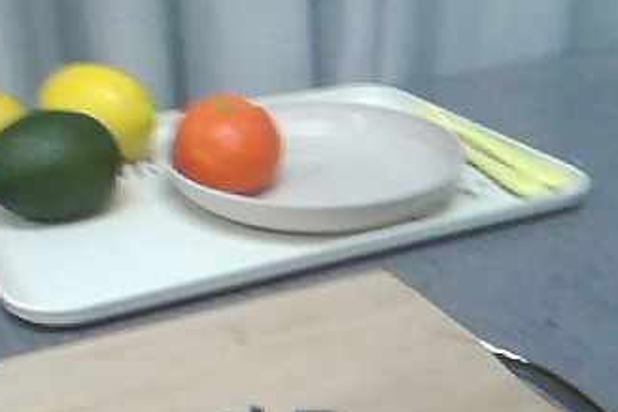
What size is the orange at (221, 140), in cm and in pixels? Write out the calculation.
Real size ≈ 6.7 cm
Endpoints: (178, 126), (281, 160)
Size in the image = √((281 − 178)² + (160 − 126)²) = 108 px
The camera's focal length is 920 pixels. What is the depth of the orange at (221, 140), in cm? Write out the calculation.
Depth = focal length × real size / size in the image = 920 × 6.7 / 108 = 57.1 cm
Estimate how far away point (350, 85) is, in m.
0.843
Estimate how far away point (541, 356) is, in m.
0.435
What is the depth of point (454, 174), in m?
0.572
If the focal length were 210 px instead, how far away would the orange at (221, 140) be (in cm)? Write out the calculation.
Depth = focal length × real size / size in the image = 210 × 6.7 / 108 = 13.0 cm
